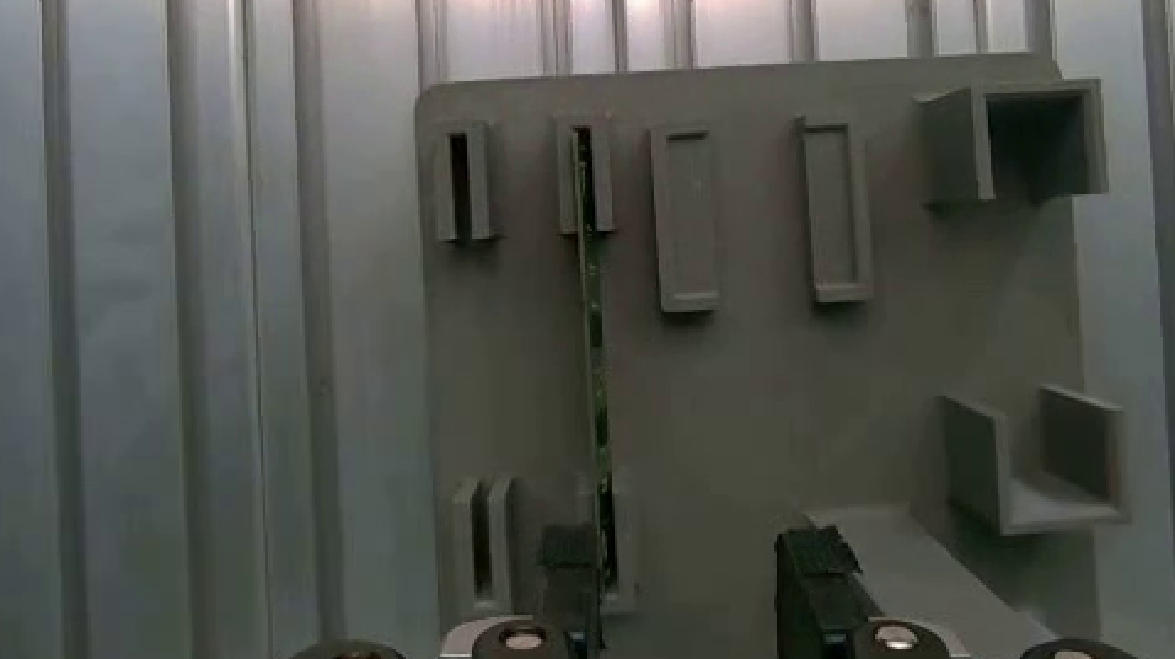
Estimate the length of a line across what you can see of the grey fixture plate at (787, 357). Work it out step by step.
Physical span: about 19.1 cm
Edge pixels: (434, 431), (1040, 398)
Apparent span = sqrt((1040 - 434)^2 + (431 - 398)^2) = 607 px
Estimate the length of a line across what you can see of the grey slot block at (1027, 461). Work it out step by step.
Physical span: about 5.1 cm
Edge pixels: (947, 469), (1123, 452)
Apparent span = sqrt((1123 - 947)^2 + (469 - 452)^2) = 177 px
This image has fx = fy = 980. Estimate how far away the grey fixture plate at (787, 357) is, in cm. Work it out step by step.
Depth = focal length * physical span / apparent span = 980 * 19.1 / 607 = 30.8 cm
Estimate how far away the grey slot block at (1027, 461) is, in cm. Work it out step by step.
Depth = focal length * physical span / apparent span = 980 * 5.1 / 177 = 28.2 cm
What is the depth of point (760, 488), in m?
0.304
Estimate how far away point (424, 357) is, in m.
0.307
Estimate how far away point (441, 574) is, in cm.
30.1
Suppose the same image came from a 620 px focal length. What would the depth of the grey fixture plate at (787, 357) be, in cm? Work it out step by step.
Depth = focal length * physical span / apparent span = 620 * 19.1 / 607 = 19.5 cm
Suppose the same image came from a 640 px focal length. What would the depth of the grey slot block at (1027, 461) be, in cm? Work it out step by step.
Depth = focal length * physical span / apparent span = 640 * 5.1 / 177 = 18.4 cm
